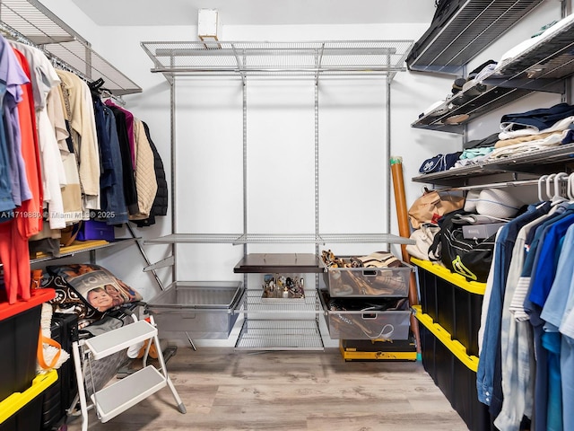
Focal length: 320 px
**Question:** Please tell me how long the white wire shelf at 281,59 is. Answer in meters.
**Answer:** about 1.58 m

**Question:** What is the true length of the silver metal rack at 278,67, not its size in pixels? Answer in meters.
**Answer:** about 1.90 m

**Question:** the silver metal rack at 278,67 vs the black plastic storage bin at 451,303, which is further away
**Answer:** the silver metal rack

